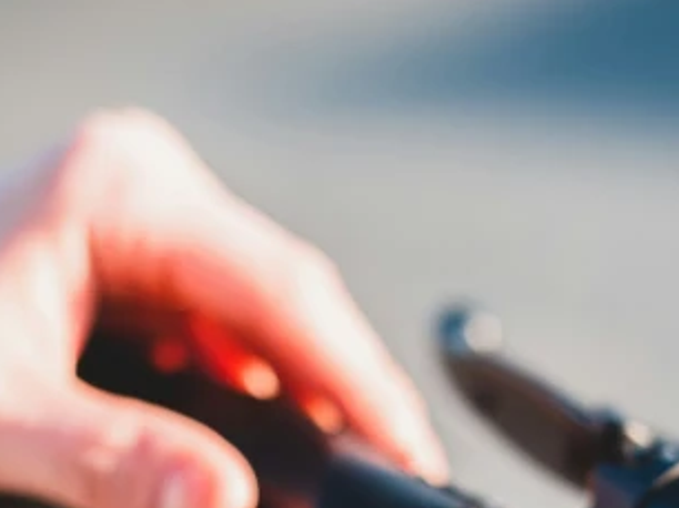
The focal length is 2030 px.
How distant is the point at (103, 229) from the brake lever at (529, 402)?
Best guess: 10.8 cm.
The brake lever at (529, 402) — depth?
It's roughly 46.5 cm from the lens.
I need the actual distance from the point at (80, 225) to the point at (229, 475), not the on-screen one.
I'd say 8.3 cm.
